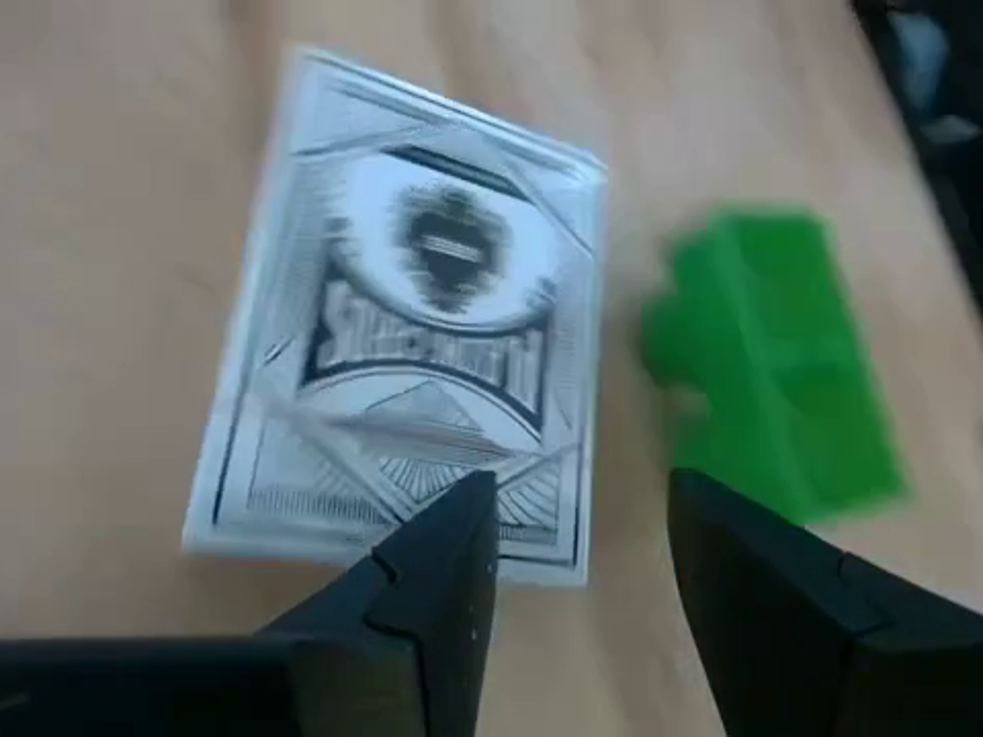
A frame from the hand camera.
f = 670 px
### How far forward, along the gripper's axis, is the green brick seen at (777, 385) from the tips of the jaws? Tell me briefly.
2.1 cm forward.

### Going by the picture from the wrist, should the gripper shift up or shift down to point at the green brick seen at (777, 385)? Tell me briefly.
Camera frame says up.

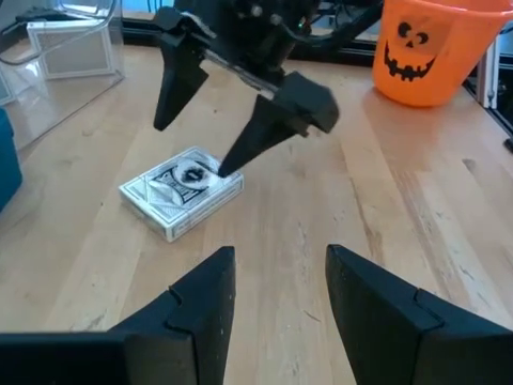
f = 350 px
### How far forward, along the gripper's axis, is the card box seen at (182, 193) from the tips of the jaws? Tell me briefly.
18.5 cm forward.

